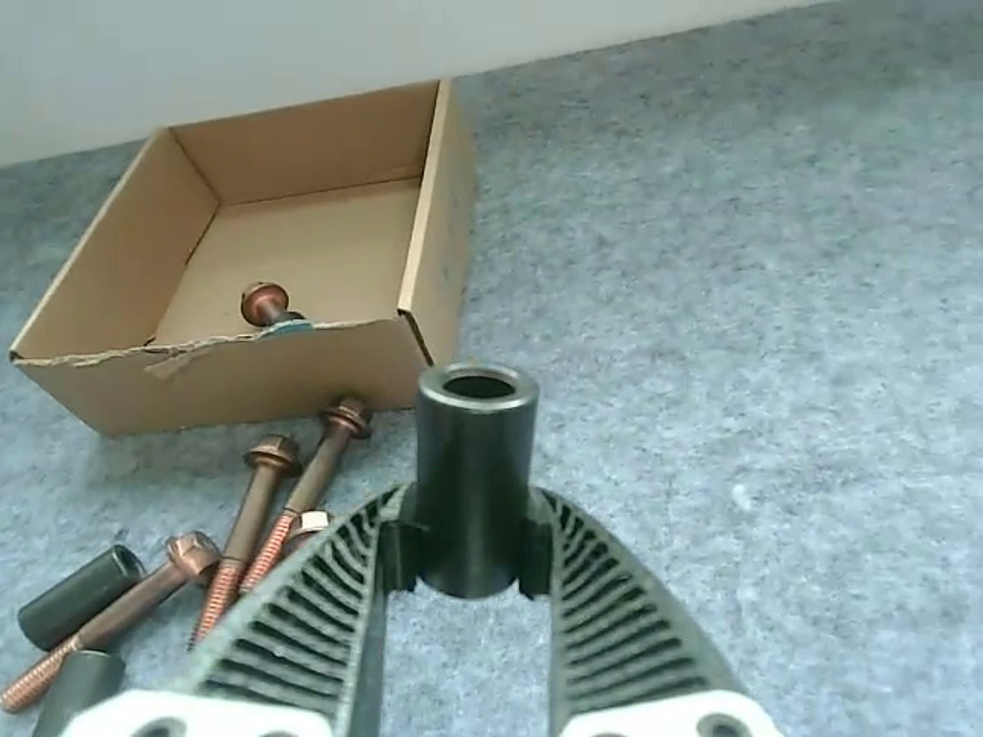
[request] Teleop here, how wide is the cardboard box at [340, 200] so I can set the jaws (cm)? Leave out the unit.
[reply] 16
